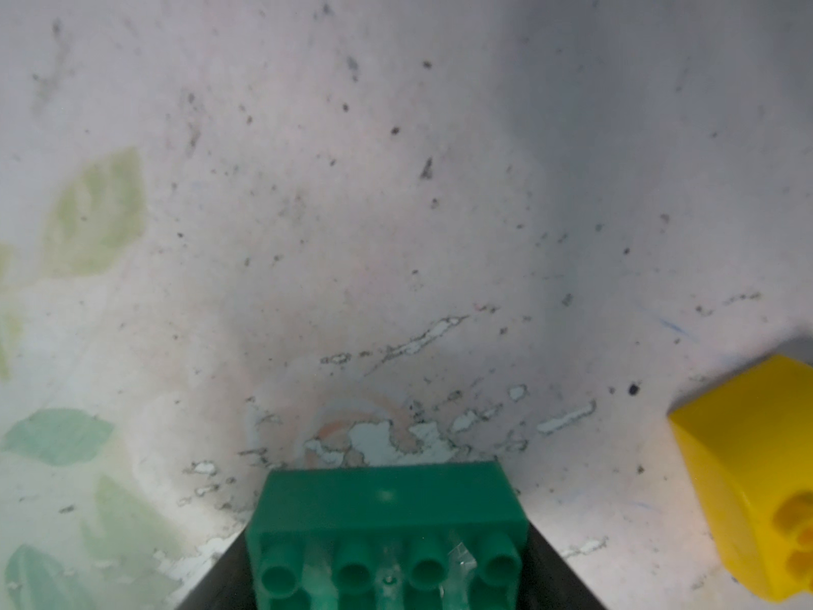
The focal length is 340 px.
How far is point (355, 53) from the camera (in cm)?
6.8
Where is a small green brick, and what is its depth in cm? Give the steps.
Pixel: (407, 537)
Opposite edges: (246, 536), (526, 536)
Size in the image = 526 - 246 = 280 px
True size: about 6.3 cm
Distance = focal length * true size / size in the image = 340 * 6.3 / 280 = 7.7 cm
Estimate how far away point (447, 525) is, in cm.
7.5
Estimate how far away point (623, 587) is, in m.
0.114
